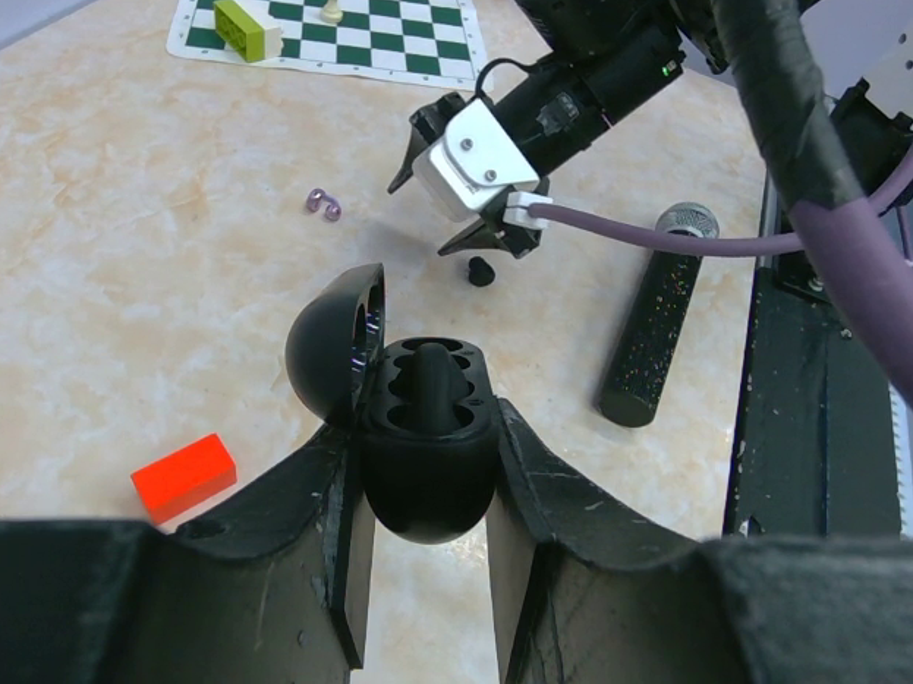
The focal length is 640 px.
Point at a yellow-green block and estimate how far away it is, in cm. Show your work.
Location: (246, 28)
Endpoints: (226, 42), (266, 14)
Span in the image = √((266 − 226)² + (42 − 14)²) = 49 px
Real span ≈ 4.8 cm
Distance = focal length × real span / span in the image = 640 × 4.8 / 49 = 62.7 cm
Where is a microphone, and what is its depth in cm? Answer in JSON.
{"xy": [630, 387], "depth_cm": 42.5}
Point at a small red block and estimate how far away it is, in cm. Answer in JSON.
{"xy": [191, 475], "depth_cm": 34.6}
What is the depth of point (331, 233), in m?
0.508
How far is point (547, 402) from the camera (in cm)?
44.9
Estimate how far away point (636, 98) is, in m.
0.371
